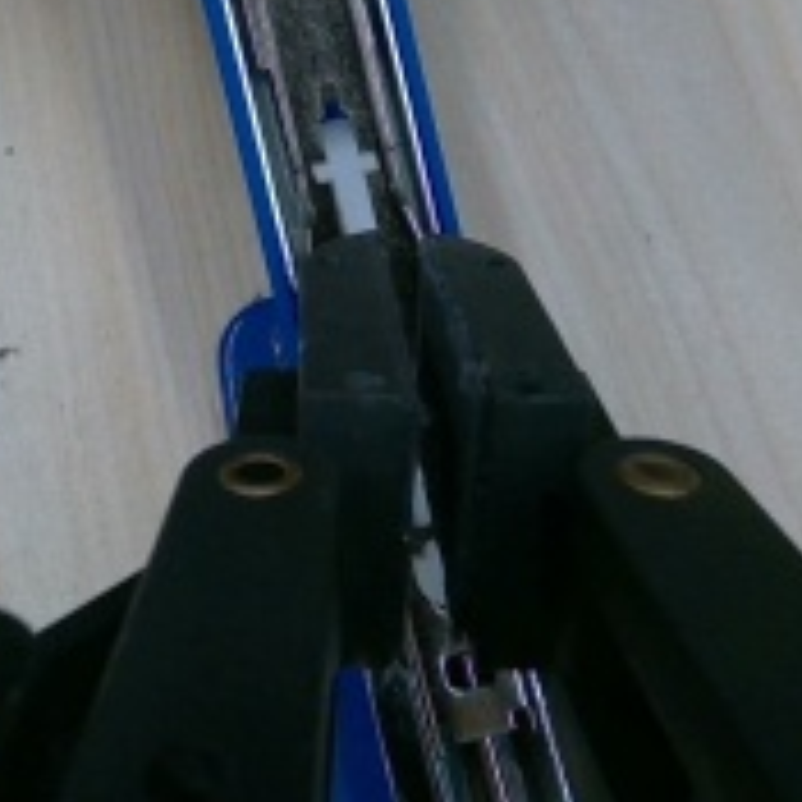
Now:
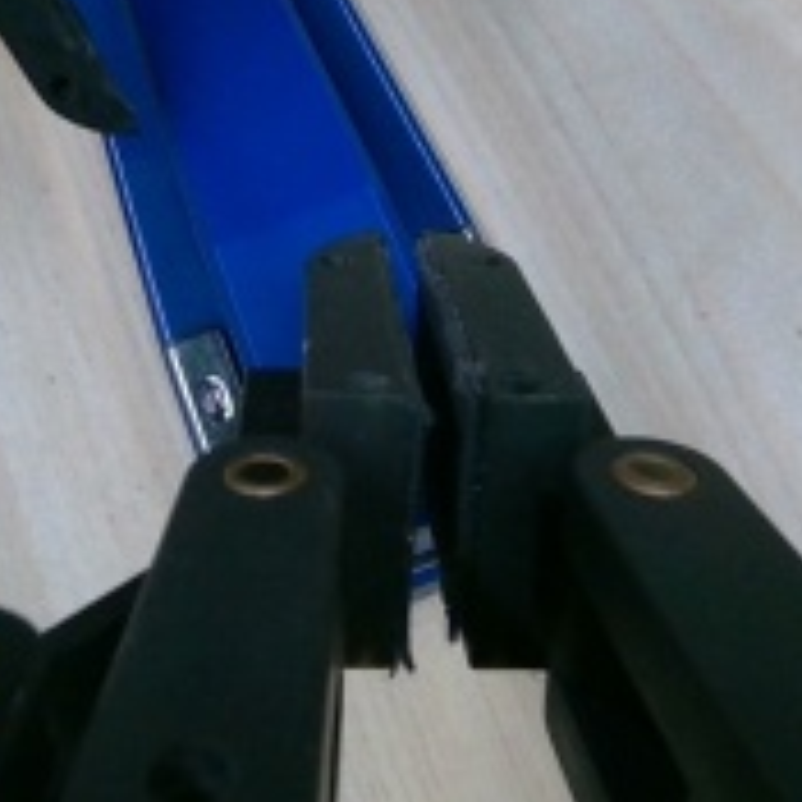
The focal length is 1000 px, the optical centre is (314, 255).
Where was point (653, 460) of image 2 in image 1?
on the gripper
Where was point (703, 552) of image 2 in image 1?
on the gripper
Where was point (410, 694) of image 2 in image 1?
out of view
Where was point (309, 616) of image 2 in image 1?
on the gripper
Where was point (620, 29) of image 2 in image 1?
out of view
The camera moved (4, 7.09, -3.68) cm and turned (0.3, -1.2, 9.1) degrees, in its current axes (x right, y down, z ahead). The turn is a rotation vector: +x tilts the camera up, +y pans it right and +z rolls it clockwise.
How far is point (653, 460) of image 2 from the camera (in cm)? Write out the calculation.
Match in image 1: it moves with the camera, so can't triangulate
Depth by eye ≈ 7.2 cm
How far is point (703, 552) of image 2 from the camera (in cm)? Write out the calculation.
Match in image 1: it moves with the camera, so can't triangulate
Depth by eye ≈ 6.2 cm
